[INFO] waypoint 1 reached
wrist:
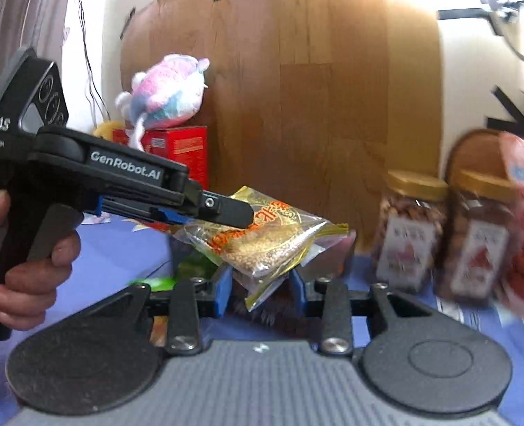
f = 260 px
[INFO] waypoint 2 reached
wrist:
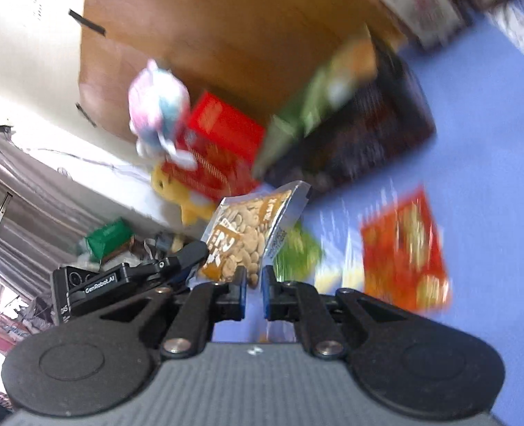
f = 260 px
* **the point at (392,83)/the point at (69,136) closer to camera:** The point at (392,83).
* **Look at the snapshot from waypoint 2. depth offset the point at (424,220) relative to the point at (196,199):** -0.429m.
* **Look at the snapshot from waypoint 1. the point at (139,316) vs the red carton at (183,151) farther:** The red carton at (183,151).
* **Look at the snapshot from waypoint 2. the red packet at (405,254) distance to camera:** 0.191m.
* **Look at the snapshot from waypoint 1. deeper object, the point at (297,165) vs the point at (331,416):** The point at (297,165).
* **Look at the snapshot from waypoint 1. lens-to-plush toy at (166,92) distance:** 0.366m.
